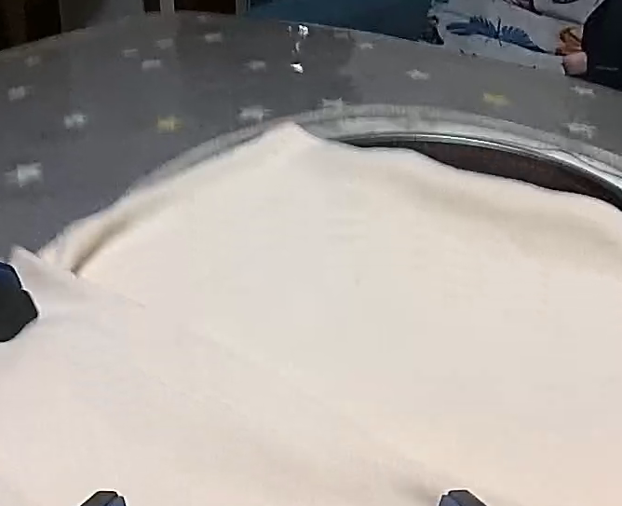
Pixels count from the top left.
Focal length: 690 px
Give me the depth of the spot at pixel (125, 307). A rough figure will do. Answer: approx. 9 inches
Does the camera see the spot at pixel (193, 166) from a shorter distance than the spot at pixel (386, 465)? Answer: no
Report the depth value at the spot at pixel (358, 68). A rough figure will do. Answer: approx. 23 inches
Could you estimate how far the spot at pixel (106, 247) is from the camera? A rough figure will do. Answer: approx. 12 inches
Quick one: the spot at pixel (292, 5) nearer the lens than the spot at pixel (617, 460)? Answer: no
